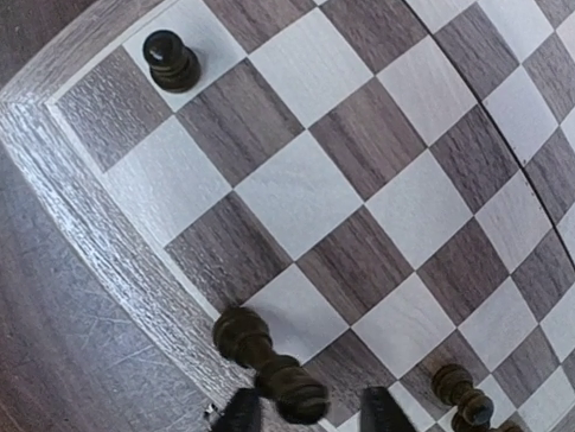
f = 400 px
Straight-line range from the fingertips to the dark pawn @ x=173, y=63: 10 cm.
